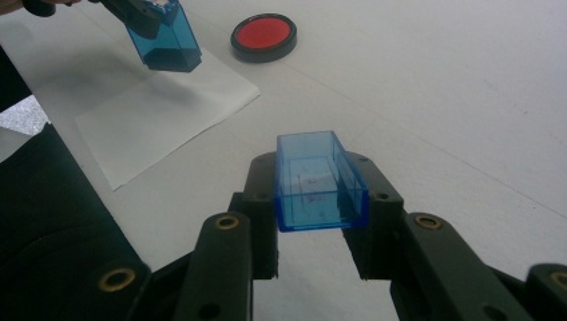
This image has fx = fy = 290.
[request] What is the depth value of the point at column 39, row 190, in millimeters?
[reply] about 238 millimeters
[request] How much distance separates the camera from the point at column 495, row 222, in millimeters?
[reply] about 176 millimeters
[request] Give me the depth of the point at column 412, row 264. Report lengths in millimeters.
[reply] about 63 millimeters
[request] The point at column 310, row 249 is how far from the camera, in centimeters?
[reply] about 18.1 centimeters
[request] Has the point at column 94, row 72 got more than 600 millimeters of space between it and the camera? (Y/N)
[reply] N
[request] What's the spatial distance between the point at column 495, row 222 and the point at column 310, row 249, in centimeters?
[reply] about 11.4 centimeters
